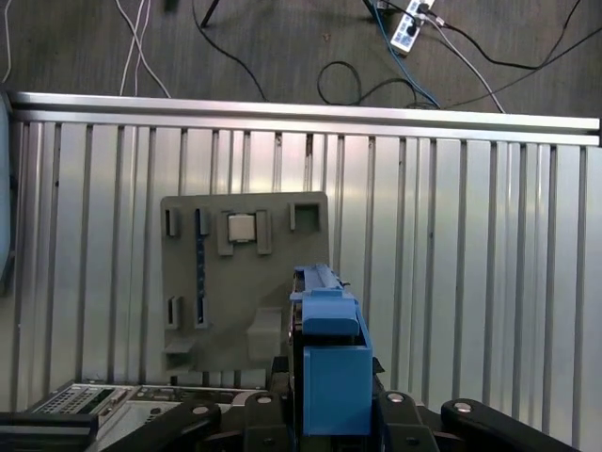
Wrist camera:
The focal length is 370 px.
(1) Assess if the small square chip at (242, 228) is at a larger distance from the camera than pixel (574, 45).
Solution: No
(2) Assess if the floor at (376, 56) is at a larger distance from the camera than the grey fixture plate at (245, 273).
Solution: Yes
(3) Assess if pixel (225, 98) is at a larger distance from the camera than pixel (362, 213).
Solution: Yes
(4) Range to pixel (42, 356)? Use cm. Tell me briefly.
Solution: Looks like 46.4 centimeters.
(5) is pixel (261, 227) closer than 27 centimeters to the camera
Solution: No
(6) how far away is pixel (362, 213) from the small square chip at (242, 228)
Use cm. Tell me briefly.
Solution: Close to 15.3 centimeters.
